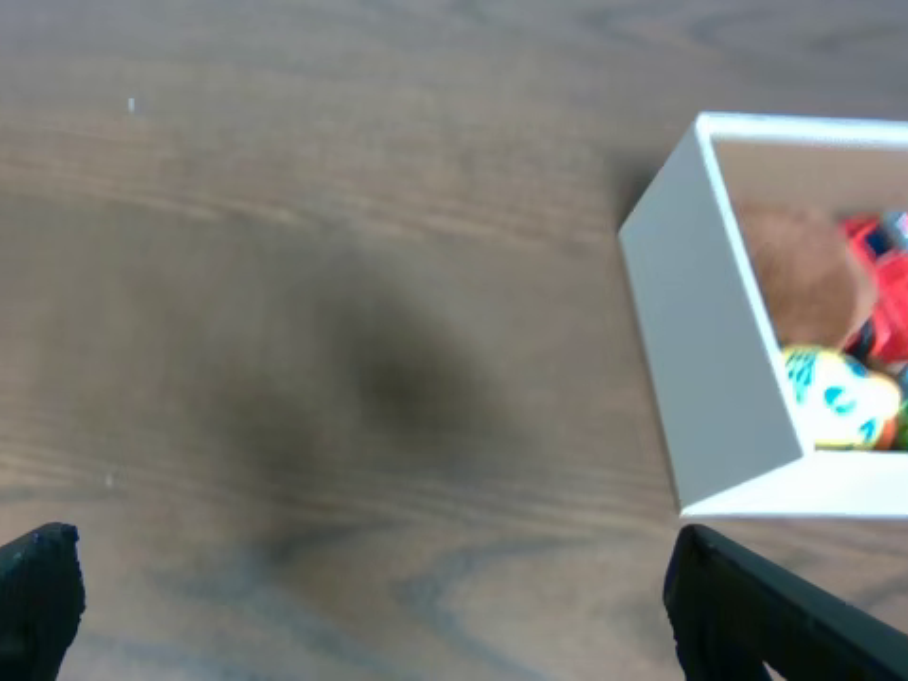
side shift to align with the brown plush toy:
Right 219 millimeters.
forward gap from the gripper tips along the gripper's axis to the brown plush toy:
212 millimeters.
